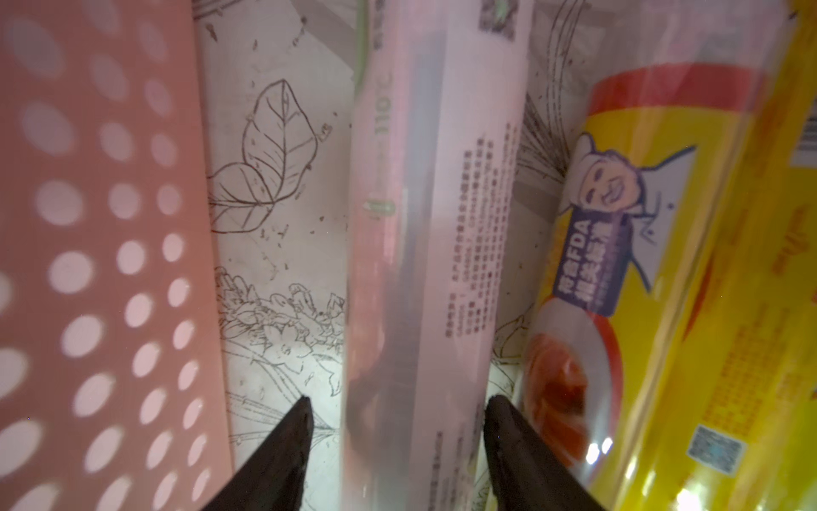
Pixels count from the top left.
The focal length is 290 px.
Distance of the whitish roll located at 433,221 from the gripper fingertips? Roughly is fine.
The gap between the jaw tips and the whitish roll located at 433,221 is about 65 millimeters.
Shift needed to aim at the basket located at 89,221, excluding any forward motion? Roughly is fine.
To aim the arm at the basket located at 89,221, jog it 76 millimeters to the left and 63 millimeters up.
Quick one: depth of the basket located at 89,221? Roughly is fine.
The basket located at 89,221 has a depth from the camera of 69 millimeters.
